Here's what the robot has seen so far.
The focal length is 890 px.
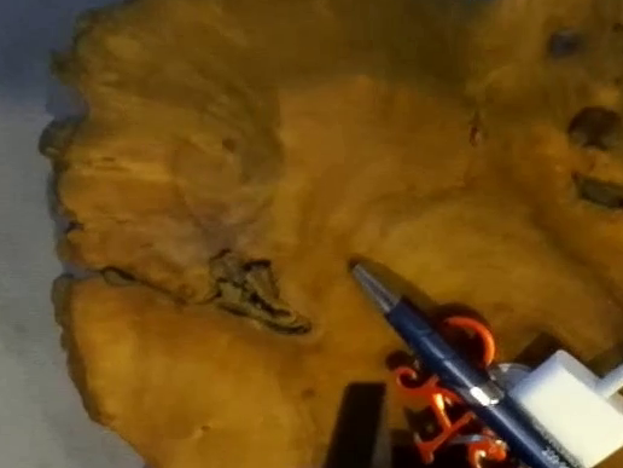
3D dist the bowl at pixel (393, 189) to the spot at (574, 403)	3 inches
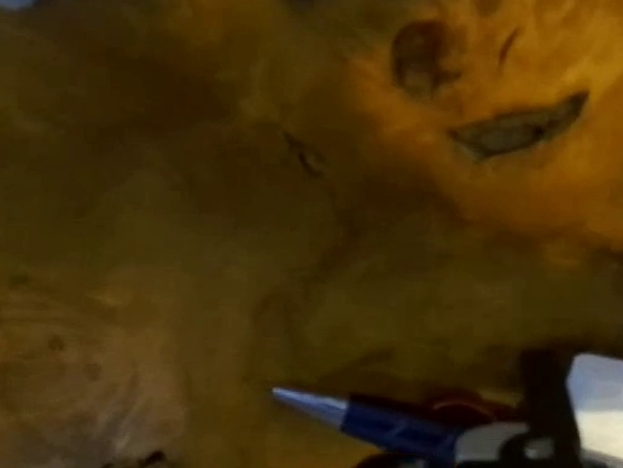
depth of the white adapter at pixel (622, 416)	7 inches
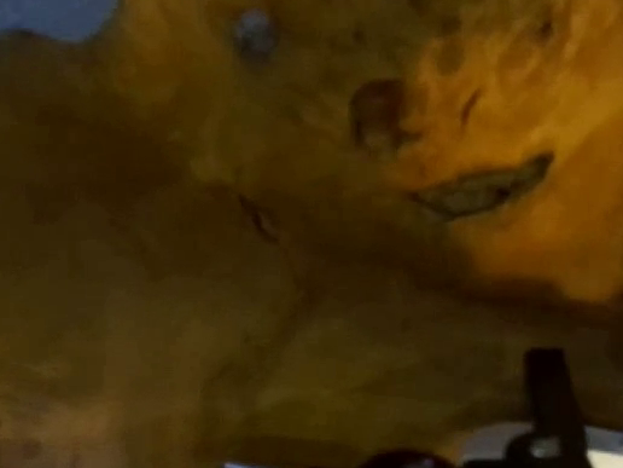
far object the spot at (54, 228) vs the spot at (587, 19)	The spot at (54, 228)
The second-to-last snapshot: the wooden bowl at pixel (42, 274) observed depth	7 inches
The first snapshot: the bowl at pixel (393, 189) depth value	10 inches
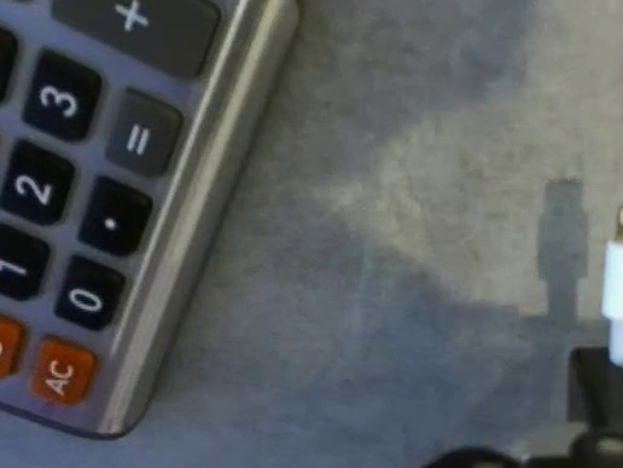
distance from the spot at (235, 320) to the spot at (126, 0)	3 inches
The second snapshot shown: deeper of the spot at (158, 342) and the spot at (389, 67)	The spot at (158, 342)
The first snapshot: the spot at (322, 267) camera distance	10 inches
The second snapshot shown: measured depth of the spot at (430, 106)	6 inches
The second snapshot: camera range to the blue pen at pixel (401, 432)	7 inches
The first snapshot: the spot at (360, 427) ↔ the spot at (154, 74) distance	5 inches
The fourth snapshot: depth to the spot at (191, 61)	6 inches
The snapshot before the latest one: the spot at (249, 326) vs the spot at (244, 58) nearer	The spot at (244, 58)
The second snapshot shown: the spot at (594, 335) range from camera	7 inches
